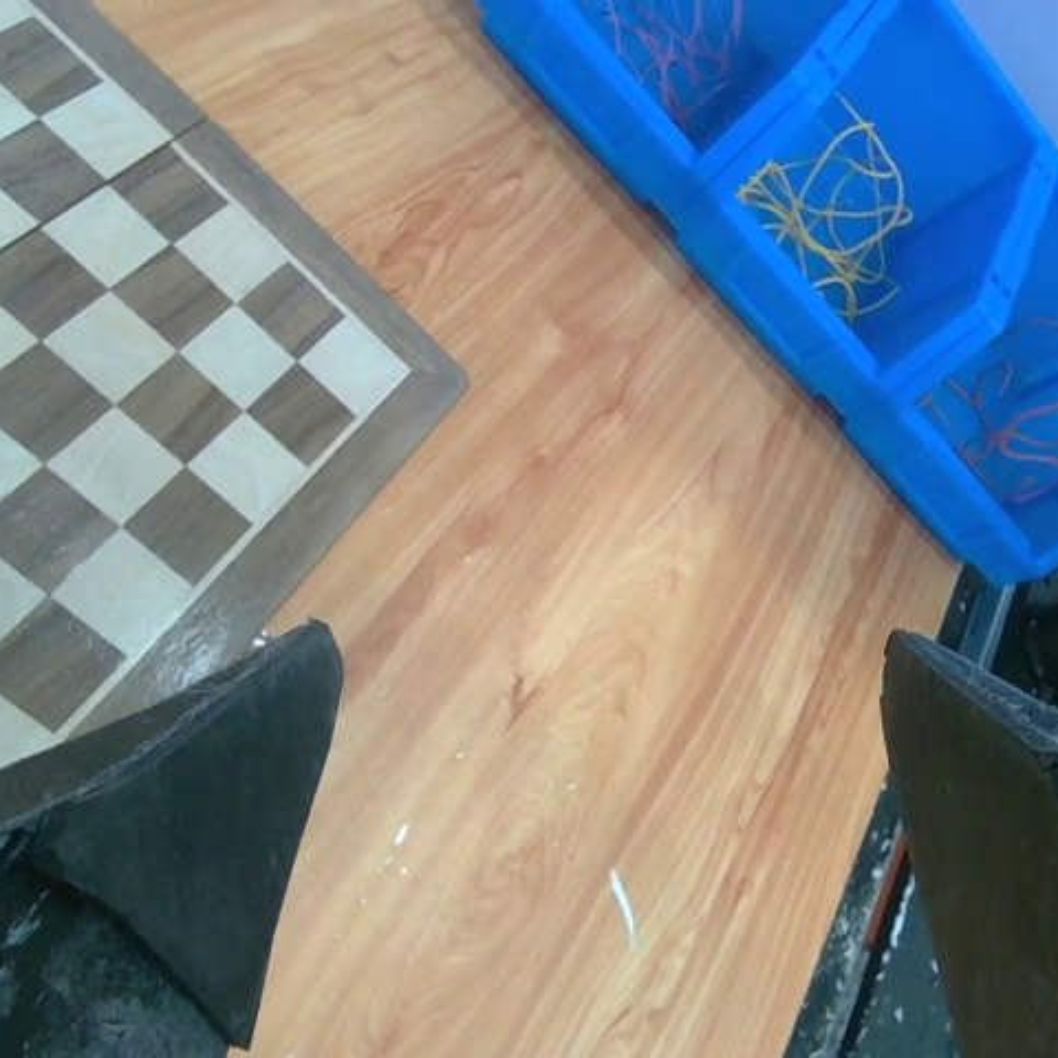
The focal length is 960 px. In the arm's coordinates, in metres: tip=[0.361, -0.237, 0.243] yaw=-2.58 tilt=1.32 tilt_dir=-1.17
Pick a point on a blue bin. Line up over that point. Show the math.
Blue bin: pixel (567, 45)
Spot straight below the gripper: (246, 799)
Error right in the picture ≈ 0.086 m
Error up in the picture ≈ 0.363 m
Picture right, in the arm's axes = (cos(yaw), sin(yaw)) = (cos(-2.58), sin(-2.58)) = (-0.846, -0.533)
Picture up, in the arm's axes = (-sin(yaw), cos(yaw)) = (0.533, -0.846)
Move = error right × picture right + error up × picture up = 0.086 × (-0.846, -0.533) + 0.363 × (0.533, -0.846) = (0.121, -0.353) m
Target = tip + move = (0.361, -0.237) + (0.121, -0.353) = (0.482, -0.590) m
Distance to move = √(0.121² + (-0.353)²) = 0.373 m
Lined up to begin with (within 0.02 m)? 0.373 ≥ 0.02, so no
